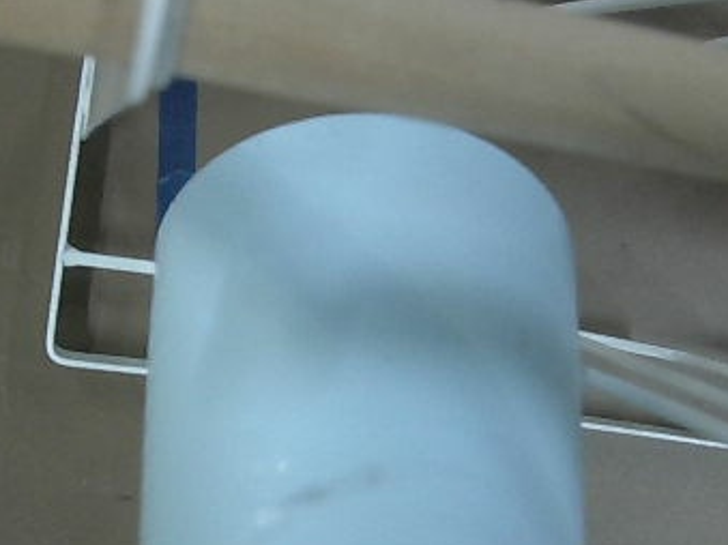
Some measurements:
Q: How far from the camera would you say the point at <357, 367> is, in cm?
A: Approximately 13 cm.
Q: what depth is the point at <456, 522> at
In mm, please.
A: The camera is 120 mm from the point at <456, 522>.
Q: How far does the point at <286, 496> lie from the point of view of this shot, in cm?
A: Somewhere near 12 cm.
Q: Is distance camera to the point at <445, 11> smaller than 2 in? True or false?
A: false
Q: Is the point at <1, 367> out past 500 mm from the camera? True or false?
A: false
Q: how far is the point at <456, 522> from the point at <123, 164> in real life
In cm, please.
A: About 17 cm, straight-line.
